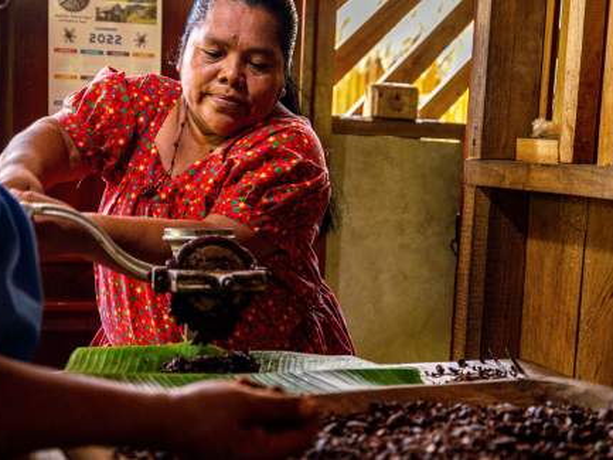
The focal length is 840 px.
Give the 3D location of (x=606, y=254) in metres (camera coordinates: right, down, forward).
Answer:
(0.77, 0.06, 2.17)

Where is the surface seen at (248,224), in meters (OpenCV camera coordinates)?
(-0.13, -0.01, 1.94)

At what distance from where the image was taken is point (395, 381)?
68.0 inches

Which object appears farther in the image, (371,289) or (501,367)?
(371,289)

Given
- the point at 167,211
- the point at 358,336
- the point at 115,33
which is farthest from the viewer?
the point at 358,336

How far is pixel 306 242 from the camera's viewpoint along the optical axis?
7.15 ft

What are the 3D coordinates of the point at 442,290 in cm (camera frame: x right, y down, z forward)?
(74, 33, 463)

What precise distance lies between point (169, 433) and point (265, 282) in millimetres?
678

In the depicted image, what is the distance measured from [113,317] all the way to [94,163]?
413mm

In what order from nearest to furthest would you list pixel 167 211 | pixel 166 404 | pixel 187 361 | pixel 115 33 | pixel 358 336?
pixel 166 404
pixel 187 361
pixel 167 211
pixel 115 33
pixel 358 336

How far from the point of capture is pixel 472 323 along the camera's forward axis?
2.47 m

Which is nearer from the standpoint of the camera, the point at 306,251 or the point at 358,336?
the point at 306,251

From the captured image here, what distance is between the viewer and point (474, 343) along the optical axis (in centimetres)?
247

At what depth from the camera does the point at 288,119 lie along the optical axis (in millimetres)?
2175

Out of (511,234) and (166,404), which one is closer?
(166,404)

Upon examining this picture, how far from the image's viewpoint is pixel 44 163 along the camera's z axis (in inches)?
83.2

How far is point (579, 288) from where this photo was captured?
7.39 feet

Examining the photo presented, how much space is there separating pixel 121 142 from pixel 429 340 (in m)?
2.78

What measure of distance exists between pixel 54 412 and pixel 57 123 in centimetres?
150

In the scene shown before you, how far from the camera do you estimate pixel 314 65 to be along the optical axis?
13.0 ft

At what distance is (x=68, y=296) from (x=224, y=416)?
2.99 metres

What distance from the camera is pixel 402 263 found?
14.8 feet

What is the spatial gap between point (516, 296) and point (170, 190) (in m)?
1.07
